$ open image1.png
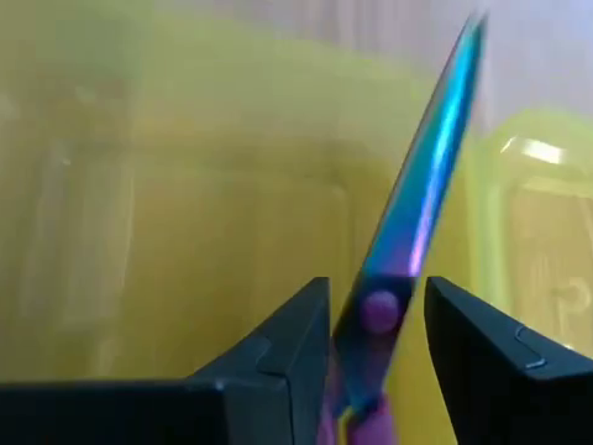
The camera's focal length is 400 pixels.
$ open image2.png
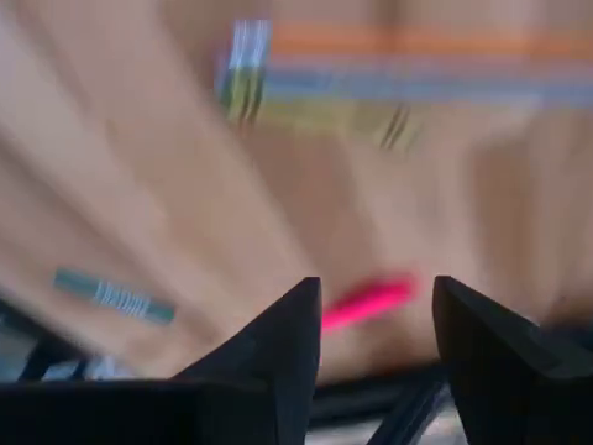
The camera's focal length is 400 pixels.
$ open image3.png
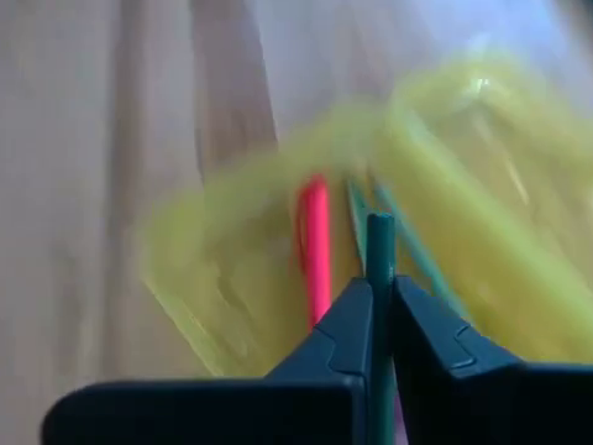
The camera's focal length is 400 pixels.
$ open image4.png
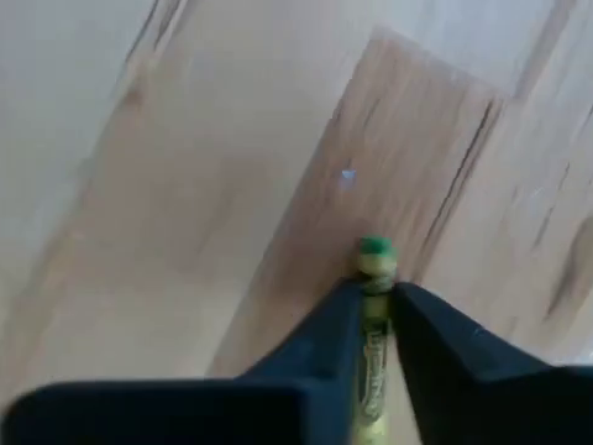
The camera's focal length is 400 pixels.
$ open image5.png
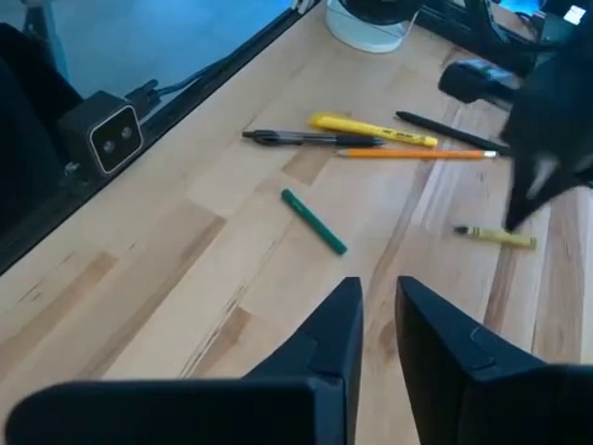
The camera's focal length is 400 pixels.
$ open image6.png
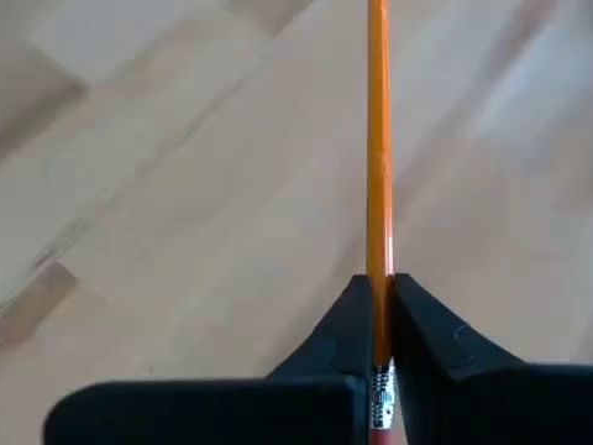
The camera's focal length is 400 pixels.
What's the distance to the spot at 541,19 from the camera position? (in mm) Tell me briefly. About 179 mm from the camera.
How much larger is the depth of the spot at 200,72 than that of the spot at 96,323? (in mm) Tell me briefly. Something like 32 mm.
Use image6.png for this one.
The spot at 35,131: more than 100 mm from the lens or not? Yes.
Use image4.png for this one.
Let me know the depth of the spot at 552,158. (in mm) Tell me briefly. It's about 101 mm away.
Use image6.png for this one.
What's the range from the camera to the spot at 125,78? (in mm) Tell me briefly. The camera is 169 mm from the spot at 125,78.
